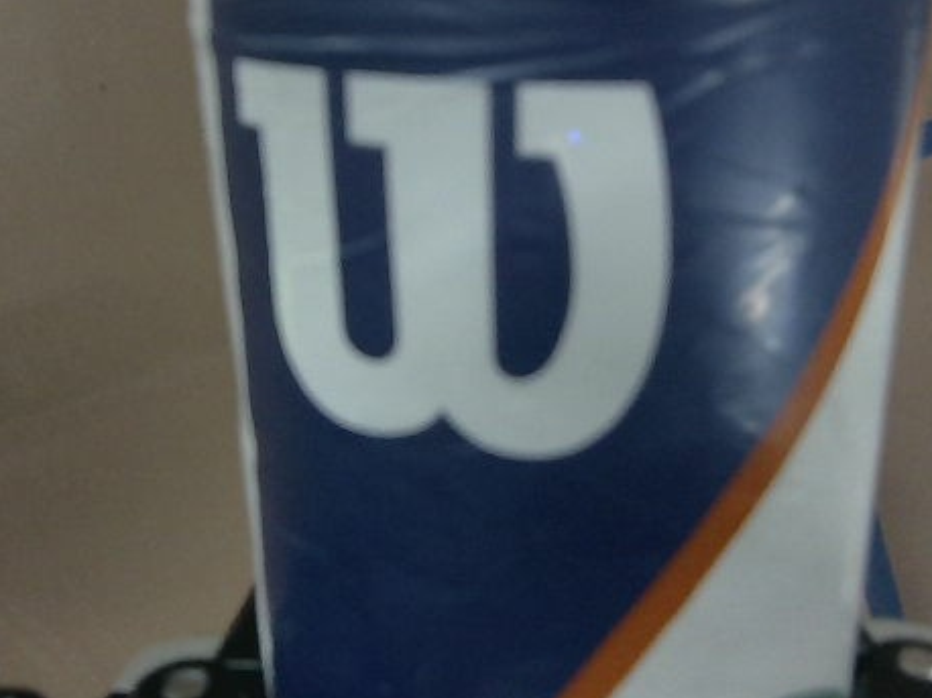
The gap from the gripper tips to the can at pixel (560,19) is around 9.7 centimetres.
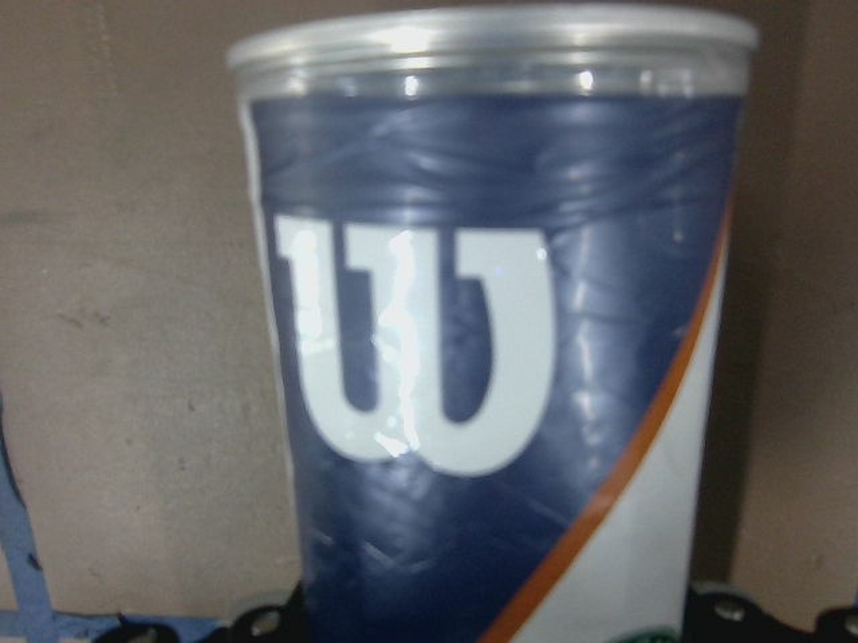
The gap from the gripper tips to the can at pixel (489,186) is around 9.8 centimetres.
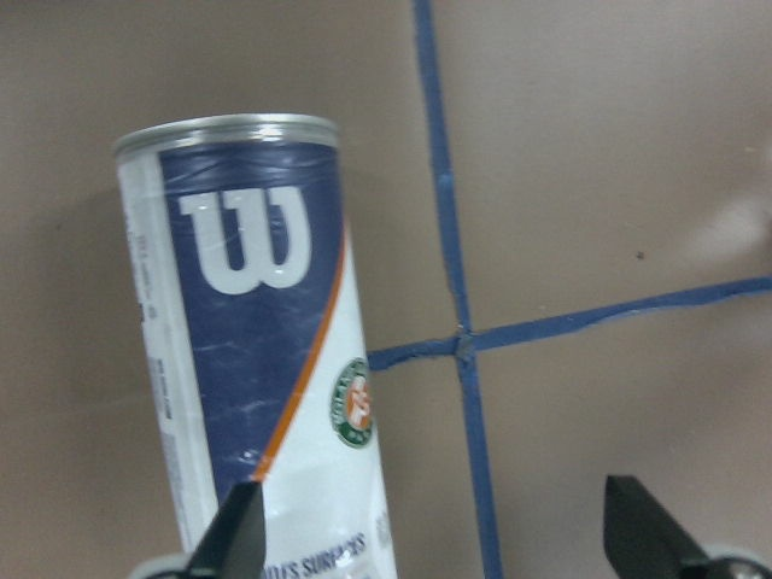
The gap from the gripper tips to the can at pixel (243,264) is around 8.5 centimetres.
